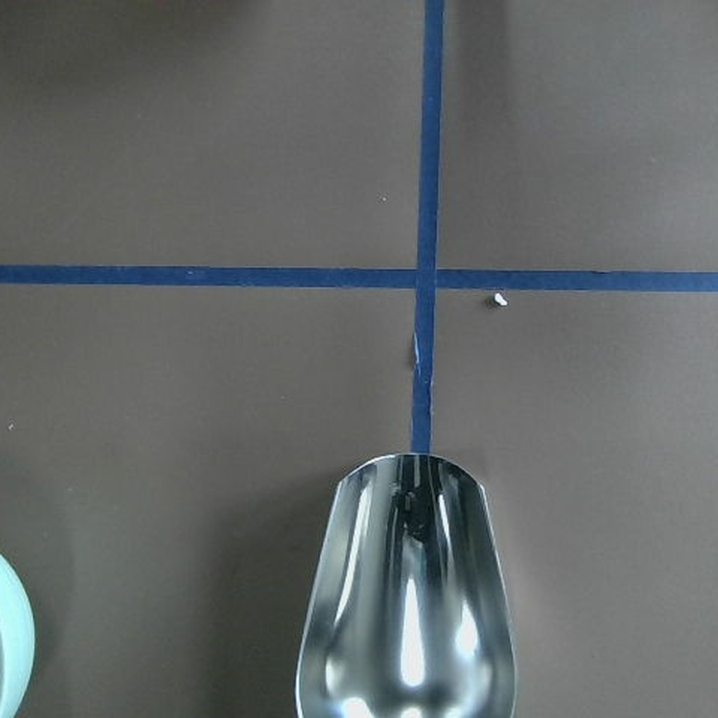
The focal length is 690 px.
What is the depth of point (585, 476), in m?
0.347
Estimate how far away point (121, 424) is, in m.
0.358
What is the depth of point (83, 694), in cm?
35.0
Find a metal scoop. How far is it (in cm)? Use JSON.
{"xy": [409, 617], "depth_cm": 32.0}
